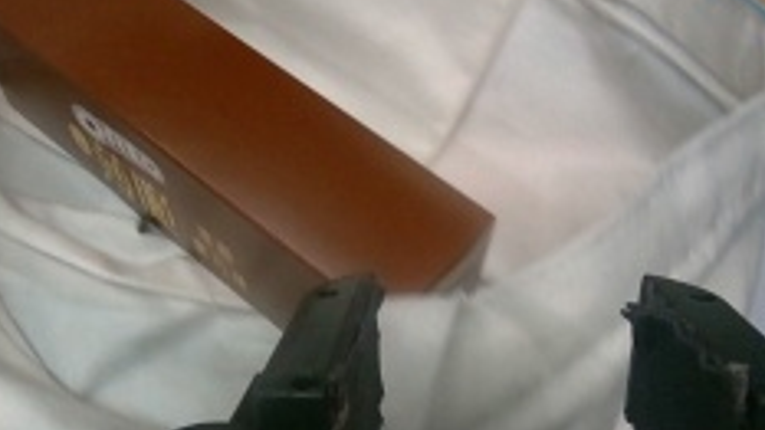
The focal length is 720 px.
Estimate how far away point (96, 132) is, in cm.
22.5
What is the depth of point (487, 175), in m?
0.28
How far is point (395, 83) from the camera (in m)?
0.29
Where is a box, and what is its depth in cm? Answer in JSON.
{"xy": [264, 178], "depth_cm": 19.8}
